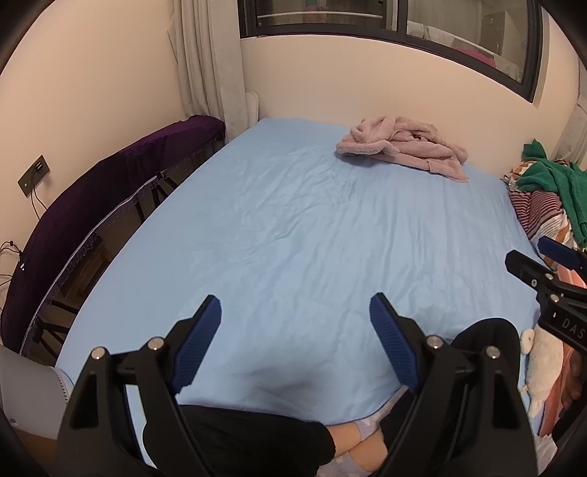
How far away does point (x=356, y=203) sit from the point where this was shot? A rough figure will do.
65 cm.

Does the camera see point (x=444, y=177) at a greater distance than point (x=365, y=224)?
Yep.

Give the depth of point (x=273, y=366) relative to the camera. A rough figure will do.
38 cm.

I'm trying to figure out if point (x=223, y=337) or point (x=139, y=116) is closer to the camera. Which?
Point (x=223, y=337).

how far point (x=356, y=203) from point (x=223, y=337)
A rough figure will do.
51 cm.

distance from camera to point (x=185, y=144)? A rough figure will do.
89 cm.

Tell me how far it is between point (x=139, y=116) and point (x=185, y=144). A rough figure will do.
38 cm.

